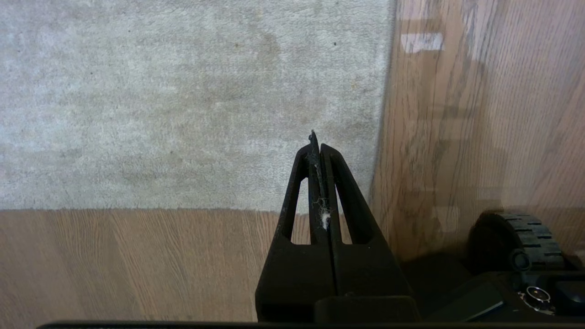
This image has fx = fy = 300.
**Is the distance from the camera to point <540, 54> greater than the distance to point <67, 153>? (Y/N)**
N

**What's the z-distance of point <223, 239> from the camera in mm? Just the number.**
569

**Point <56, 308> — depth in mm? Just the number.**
666

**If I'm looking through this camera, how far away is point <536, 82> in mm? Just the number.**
434

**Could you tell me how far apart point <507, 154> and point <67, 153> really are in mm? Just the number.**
739

